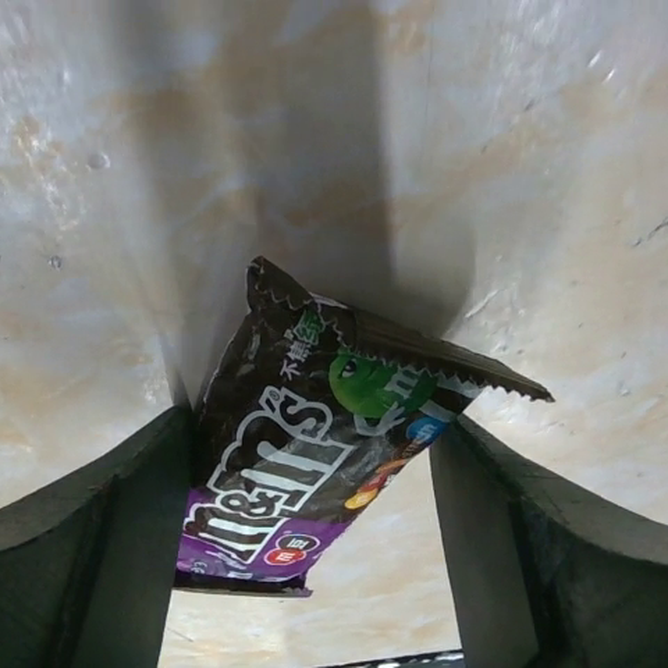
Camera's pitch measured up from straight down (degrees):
44°
